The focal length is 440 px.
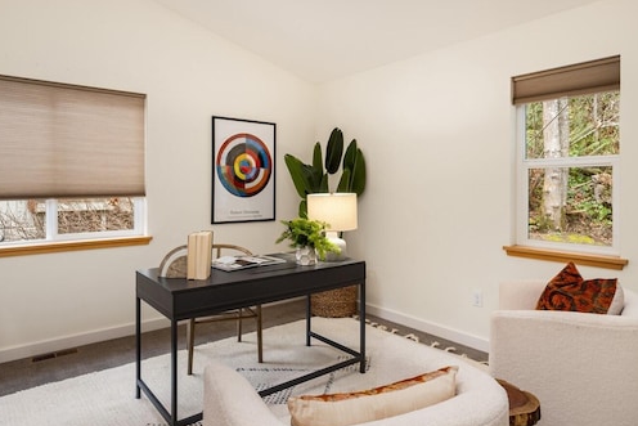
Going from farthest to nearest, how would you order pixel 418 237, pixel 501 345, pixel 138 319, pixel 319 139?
pixel 319 139, pixel 418 237, pixel 138 319, pixel 501 345

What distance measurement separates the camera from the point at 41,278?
312 cm

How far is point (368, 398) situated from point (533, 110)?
2833 millimetres

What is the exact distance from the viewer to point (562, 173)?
10.2 feet

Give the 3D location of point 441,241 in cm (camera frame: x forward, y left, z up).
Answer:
(365, -100, -23)

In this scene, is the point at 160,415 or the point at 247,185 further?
the point at 247,185

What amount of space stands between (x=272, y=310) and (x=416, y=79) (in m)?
2.52

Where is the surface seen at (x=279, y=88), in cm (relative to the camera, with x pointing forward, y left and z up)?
(447, 41, 128)

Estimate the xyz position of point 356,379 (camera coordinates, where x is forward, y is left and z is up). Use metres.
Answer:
(2.85, -0.24, -1.07)

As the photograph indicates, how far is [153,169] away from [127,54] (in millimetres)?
938

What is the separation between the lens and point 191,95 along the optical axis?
383cm

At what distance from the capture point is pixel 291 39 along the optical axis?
3866 millimetres

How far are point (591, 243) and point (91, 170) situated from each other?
3.59 metres

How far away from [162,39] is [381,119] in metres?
2.05

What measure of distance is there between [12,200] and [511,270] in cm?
359

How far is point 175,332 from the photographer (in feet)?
6.68

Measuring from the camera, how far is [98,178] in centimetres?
335

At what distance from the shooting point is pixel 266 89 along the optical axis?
14.3 ft

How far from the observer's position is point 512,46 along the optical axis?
10.4 feet

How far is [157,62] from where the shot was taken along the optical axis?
11.9 feet

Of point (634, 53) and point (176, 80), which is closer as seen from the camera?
point (634, 53)

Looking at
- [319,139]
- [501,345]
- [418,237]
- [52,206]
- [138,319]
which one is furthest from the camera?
[319,139]

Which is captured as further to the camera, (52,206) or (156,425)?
(52,206)
